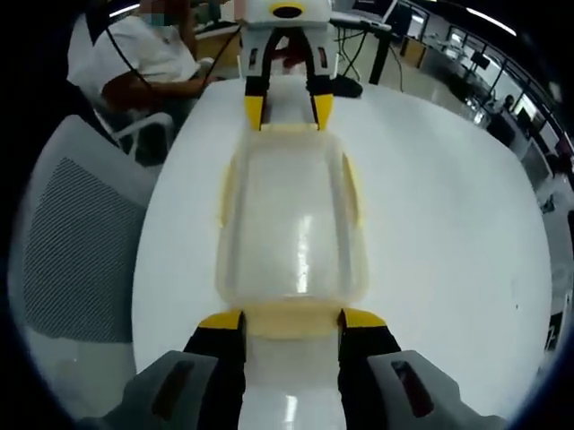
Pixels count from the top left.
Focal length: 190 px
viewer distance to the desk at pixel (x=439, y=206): 195 millimeters.
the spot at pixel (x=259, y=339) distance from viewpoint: 141 millimeters.
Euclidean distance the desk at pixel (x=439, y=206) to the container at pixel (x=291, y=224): 201 millimeters.
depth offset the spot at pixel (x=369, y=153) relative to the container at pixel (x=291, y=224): 68 millimeters.
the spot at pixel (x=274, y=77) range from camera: 311 millimeters.
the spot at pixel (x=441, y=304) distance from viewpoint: 146 millimeters.
